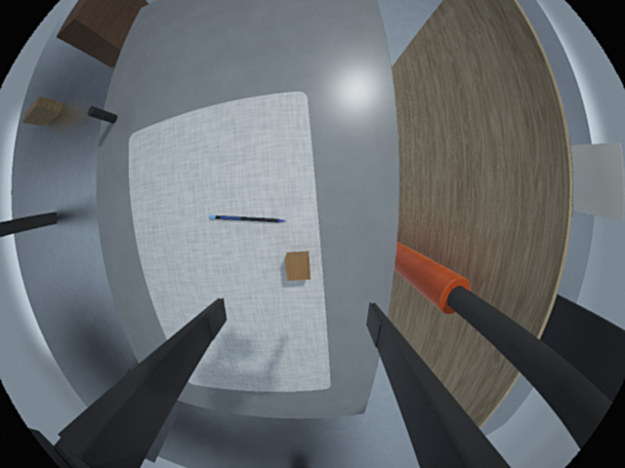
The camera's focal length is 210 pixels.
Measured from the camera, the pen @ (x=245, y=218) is 34.4 cm away.
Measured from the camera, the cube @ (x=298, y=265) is 33.0 cm away.
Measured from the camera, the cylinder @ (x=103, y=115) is 24.9 cm away.
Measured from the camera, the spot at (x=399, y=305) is 84.5 cm away.
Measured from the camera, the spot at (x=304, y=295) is 38.0 cm away.
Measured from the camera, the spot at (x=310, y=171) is 34.2 cm away.
